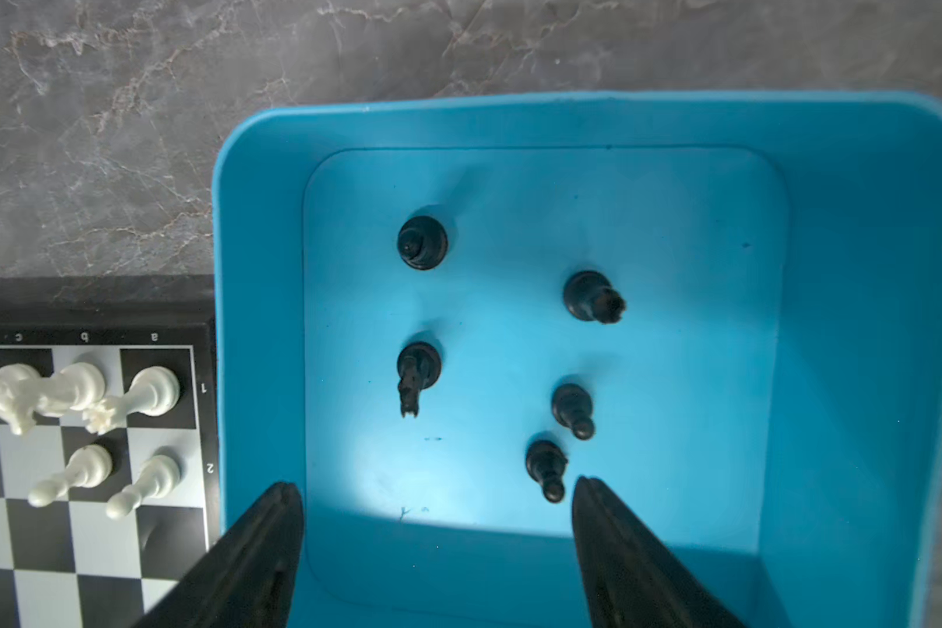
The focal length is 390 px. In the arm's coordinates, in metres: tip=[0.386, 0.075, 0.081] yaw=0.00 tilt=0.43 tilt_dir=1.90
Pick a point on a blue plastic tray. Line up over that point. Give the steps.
Blue plastic tray: at (776, 223)
Where the gripper would land: (453, 397)
Error right in the image ≈ 0.116 m
Error up in the image ≈ 0.065 m
Image right, in the arm's axes = (cos(yaw), sin(yaw)) = (cos(0.00), sin(0.00)) = (1.000, 0.000)
Image up, in the arm's axes = (-sin(yaw), cos(yaw)) = (0.000, 1.000)
Move = error right × image right + error up × image up = 0.116 × (1.000, 0.000) + 0.065 × (0.000, 1.000) = (0.116, 0.065) m
Target = tip + move = (0.386, 0.075) + (0.116, 0.065) = (0.502, 0.140) m
Distance to move = √(0.116² + 0.065²) = 0.133 m
Lined up before moving (within 0.02 m)? 0.133 ≥ 0.02, so no
